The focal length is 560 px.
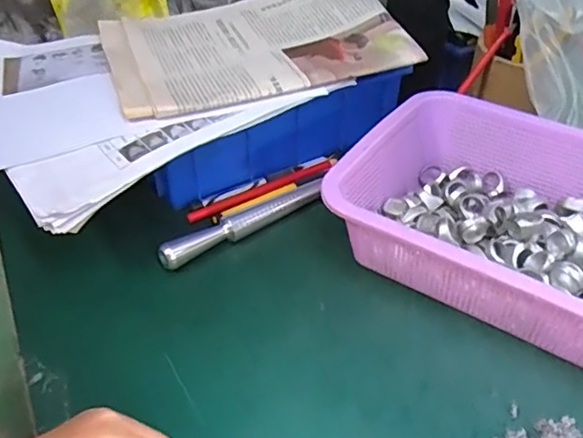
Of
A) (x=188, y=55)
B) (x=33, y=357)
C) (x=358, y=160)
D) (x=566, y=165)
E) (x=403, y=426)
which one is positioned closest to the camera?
(x=403, y=426)

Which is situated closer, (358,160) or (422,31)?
(358,160)

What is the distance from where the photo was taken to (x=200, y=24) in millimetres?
621

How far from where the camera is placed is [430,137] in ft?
1.75

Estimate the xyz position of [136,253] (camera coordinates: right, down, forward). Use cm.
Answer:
(-13.4, 2.9, 49.8)

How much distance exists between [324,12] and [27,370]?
0.43 m

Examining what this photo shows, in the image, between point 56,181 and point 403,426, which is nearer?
point 403,426

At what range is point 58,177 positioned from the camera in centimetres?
46.5

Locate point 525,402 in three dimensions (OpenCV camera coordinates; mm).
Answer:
(158, 124, 376)

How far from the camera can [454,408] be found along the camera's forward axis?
14.77 inches

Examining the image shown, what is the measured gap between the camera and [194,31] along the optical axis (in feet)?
2.00

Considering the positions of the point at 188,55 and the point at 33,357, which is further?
the point at 188,55

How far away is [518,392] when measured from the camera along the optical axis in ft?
1.26

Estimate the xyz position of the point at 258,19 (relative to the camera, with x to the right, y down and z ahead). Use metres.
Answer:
(-0.035, -0.215, 0.603)

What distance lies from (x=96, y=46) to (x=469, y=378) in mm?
507

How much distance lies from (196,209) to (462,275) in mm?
252

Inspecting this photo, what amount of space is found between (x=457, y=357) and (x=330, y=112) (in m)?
0.27

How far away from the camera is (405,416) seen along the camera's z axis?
1.215ft

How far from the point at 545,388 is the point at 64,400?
1.070 feet

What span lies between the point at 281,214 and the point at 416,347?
177 millimetres

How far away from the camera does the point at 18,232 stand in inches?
19.08

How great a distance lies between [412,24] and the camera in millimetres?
606

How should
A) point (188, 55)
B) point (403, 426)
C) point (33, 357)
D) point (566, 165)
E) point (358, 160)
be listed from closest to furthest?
point (403, 426) < point (33, 357) < point (358, 160) < point (566, 165) < point (188, 55)
